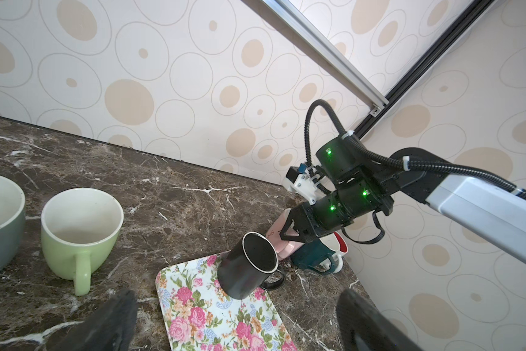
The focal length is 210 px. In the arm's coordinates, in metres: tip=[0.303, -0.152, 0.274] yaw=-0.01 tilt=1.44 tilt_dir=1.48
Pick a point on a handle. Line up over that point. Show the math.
Handle: at (82, 257)
Where the gripper would land: below the image
Offset right in the image ≈ -0.096 m
Offset up in the image ≈ 0.097 m
Image right, in the arm's axes = (cos(yaw), sin(yaw)) = (cos(-0.01), sin(-0.01)) = (1.000, -0.010)
Image up, in the arm's axes = (-sin(yaw), cos(yaw)) = (0.010, 1.000)
Move = offset right · image right + offset up · image up = -0.096 · (1.000, -0.010) + 0.097 · (0.010, 1.000) = (-0.095, 0.098) m
Target = tip + move = (0.303, -0.152) + (-0.095, 0.098) = (0.208, -0.054) m
Length of the move = √((-0.095)² + 0.098²) = 0.136 m
Lined up to begin with (within 0.02 m)? 0.136 ≥ 0.02, so no
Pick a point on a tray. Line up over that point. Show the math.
Tray: at (223, 331)
Where the gripper would land: below the image
Offset right in the image ≈ 0.130 m
Offset up in the image ≈ 0.099 m
Image right, in the arm's axes = (cos(yaw), sin(yaw)) = (cos(-0.01), sin(-0.01)) = (1.000, -0.010)
Image up, in the arm's axes = (-sin(yaw), cos(yaw)) = (0.010, 1.000)
Move = offset right · image right + offset up · image up = 0.130 · (1.000, -0.010) + 0.099 · (0.010, 1.000) = (0.131, 0.098) m
Target = tip + move = (0.303, -0.152) + (0.131, 0.098) = (0.434, -0.054) m
Length of the move = √(0.131² + 0.098²) = 0.164 m
Lined up to begin with (within 0.02 m)? 0.164 ≥ 0.02, so no
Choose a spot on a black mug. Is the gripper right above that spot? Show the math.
Black mug: at (249, 264)
Where the gripper would land: below the image
Offset right in the image ≈ 0.127 m
Offset up in the image ≈ 0.162 m
Image right, in the arm's axes = (cos(yaw), sin(yaw)) = (cos(-0.01), sin(-0.01)) = (1.000, -0.010)
Image up, in the arm's axes = (-sin(yaw), cos(yaw)) = (0.010, 1.000)
Move = offset right · image right + offset up · image up = 0.127 · (1.000, -0.010) + 0.162 · (0.010, 1.000) = (0.129, 0.161) m
Target = tip + move = (0.303, -0.152) + (0.129, 0.161) = (0.432, 0.009) m
Length of the move = √(0.129² + 0.161²) = 0.206 m
Lined up (within 0.02 m)? 0.206 ≥ 0.02, so no
